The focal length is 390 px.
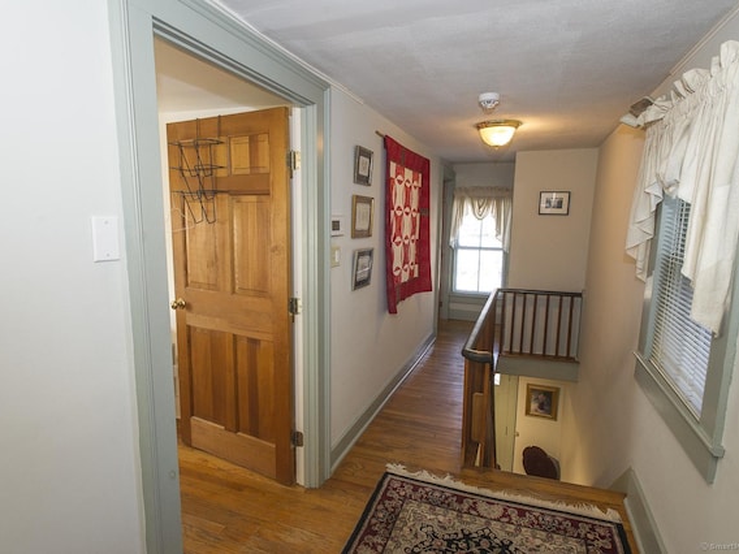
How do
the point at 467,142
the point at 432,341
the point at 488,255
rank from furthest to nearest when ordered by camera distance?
the point at 488,255
the point at 432,341
the point at 467,142

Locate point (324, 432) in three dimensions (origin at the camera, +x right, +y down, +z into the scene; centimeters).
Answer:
(-27, 94, 237)

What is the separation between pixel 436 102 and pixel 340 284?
4.48 ft

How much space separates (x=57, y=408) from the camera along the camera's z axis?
3.42 ft

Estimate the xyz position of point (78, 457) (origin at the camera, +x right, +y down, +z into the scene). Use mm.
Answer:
(-797, 495, 1099)

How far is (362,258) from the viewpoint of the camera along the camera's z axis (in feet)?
9.15

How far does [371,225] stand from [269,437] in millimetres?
1598

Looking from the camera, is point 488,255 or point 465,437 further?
point 488,255

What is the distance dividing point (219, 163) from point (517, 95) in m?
1.87

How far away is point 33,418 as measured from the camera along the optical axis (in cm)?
99

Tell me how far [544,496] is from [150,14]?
2832 millimetres

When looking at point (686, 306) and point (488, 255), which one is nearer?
point (686, 306)

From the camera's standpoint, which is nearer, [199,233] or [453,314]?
[199,233]

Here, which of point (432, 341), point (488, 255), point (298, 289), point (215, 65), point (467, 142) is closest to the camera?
point (215, 65)

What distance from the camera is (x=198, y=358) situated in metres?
2.60

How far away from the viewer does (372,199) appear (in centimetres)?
292

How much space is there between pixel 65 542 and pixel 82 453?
0.24m

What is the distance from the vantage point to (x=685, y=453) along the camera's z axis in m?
1.51

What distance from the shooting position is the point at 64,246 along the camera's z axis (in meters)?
1.03

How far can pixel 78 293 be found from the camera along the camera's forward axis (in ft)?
3.50

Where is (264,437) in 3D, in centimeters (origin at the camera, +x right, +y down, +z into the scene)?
(-64, 99, 241)

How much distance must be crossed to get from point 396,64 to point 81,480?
2.05 meters

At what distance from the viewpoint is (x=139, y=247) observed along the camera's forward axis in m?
1.20
